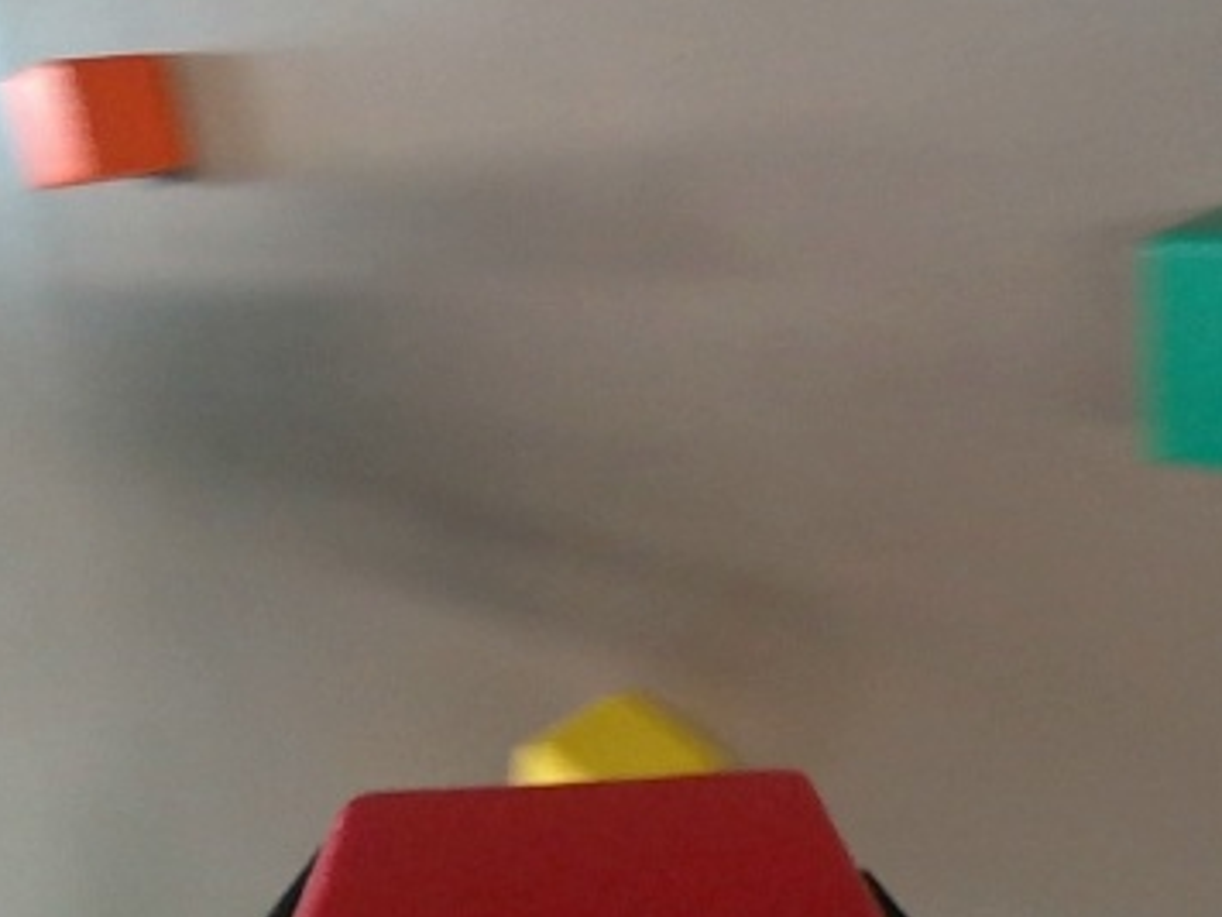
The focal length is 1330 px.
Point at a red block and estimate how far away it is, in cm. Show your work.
Location: (87, 118)
Edge pixels: (12, 128), (179, 107)
Size in the image = sqrt((179 - 12)^2 + (128 - 107)^2) = 168 px
True size ≈ 7.7 cm
Distance from the camera = focal length * true size / size in the image = 1330 * 7.7 / 168 = 61.0 cm
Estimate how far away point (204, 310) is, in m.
0.62
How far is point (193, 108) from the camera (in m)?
0.58
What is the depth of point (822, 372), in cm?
39.7
